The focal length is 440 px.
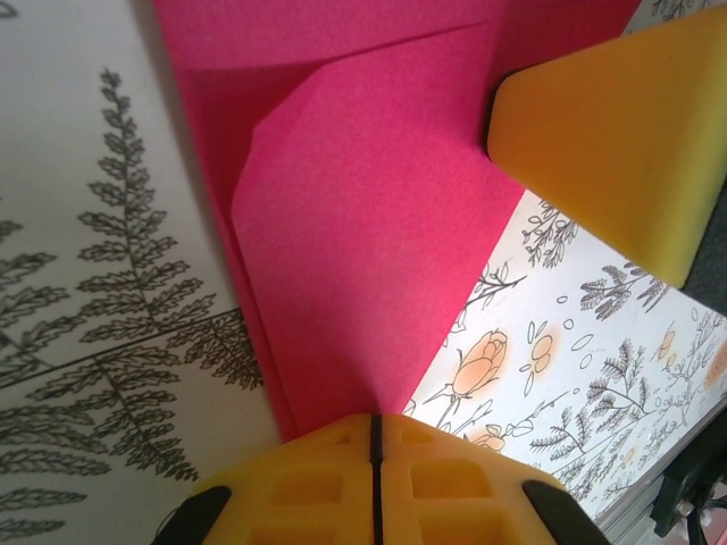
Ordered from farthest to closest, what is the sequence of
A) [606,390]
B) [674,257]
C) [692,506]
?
[692,506]
[606,390]
[674,257]

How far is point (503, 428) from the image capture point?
13.1cm

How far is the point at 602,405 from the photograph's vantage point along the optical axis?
0.171m

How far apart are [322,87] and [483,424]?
9.9 cm

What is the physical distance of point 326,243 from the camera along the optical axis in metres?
0.070

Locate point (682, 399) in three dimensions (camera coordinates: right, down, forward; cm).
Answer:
(17.1, 6.8, 23.8)

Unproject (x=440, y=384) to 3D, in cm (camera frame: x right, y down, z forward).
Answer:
(1.7, 2.6, 10.4)

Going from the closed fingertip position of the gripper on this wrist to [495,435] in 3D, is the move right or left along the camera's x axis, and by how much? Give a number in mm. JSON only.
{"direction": "right", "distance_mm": 36}

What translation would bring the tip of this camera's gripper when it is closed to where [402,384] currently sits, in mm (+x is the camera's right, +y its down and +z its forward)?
(6, -11, 1)

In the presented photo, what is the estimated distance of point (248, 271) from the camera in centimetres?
6.5

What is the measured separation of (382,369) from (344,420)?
12mm

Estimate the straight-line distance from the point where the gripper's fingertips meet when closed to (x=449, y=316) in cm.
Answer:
3.0

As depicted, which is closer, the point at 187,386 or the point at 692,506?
the point at 187,386

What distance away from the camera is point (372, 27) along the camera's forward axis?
2.42 inches

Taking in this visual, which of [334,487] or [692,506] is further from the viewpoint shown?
[692,506]

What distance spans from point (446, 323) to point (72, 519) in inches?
2.87

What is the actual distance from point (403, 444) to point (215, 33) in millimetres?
67

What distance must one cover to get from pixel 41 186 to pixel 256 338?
0.115 ft

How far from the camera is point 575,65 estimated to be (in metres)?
0.063

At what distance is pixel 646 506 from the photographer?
290 mm

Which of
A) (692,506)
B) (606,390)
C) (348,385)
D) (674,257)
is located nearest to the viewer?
(674,257)

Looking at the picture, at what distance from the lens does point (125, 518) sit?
69 millimetres

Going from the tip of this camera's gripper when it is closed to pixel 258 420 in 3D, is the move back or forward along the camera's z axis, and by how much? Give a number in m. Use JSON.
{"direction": "back", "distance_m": 0.017}

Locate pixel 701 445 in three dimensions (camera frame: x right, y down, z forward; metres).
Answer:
(0.225, 0.116, 0.295)

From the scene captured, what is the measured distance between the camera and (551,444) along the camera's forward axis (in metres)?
0.156

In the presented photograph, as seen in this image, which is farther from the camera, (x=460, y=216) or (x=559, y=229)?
(x=559, y=229)
